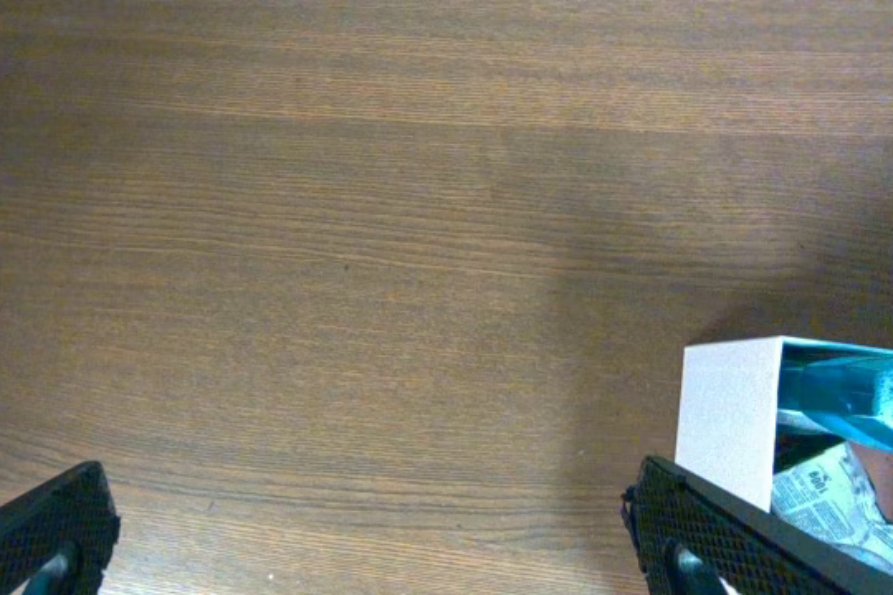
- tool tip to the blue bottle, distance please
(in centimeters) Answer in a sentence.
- I estimate 23.4cm.
